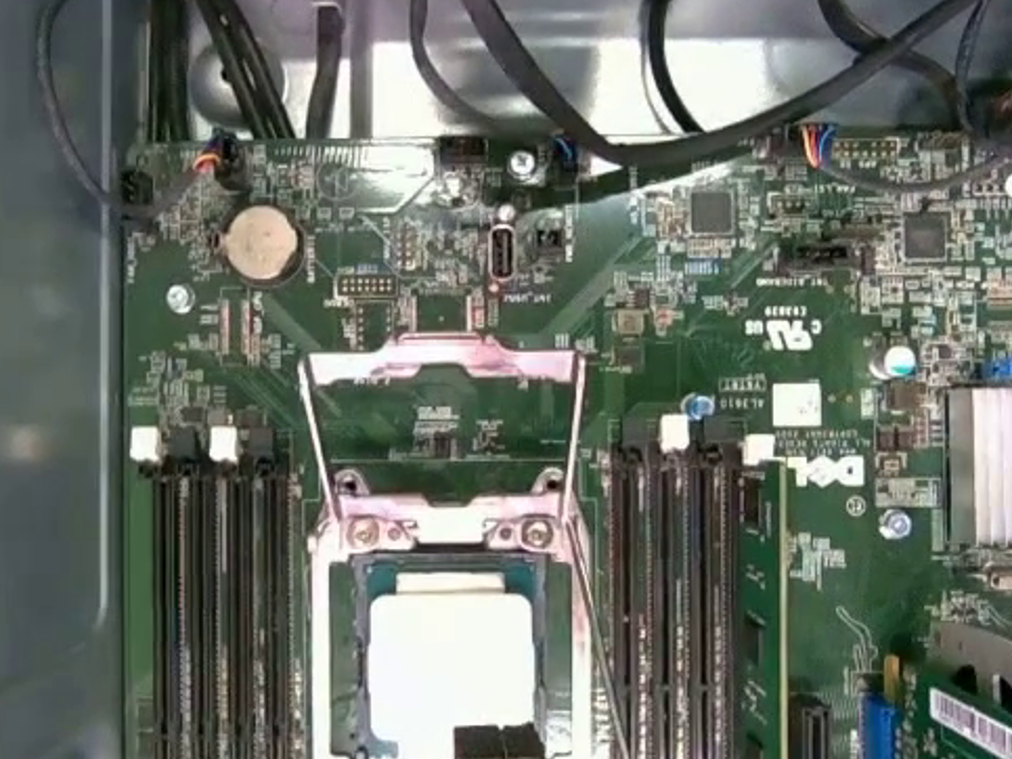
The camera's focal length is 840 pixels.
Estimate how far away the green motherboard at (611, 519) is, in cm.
22.3
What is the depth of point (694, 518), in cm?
22.1
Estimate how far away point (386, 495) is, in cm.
22.6
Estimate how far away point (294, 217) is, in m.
0.229
